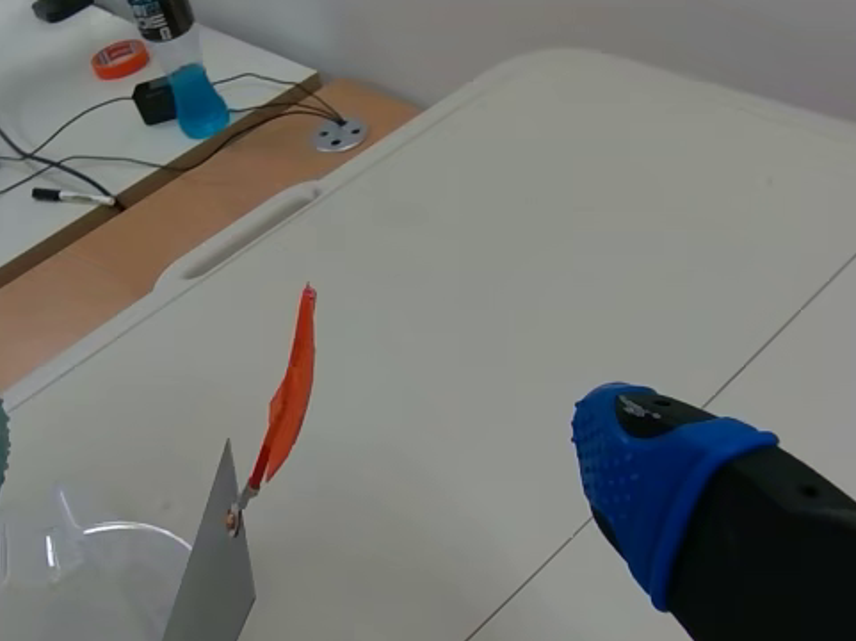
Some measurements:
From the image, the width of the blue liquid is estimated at 5.8 cm.
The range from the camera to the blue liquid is 90.6 cm.
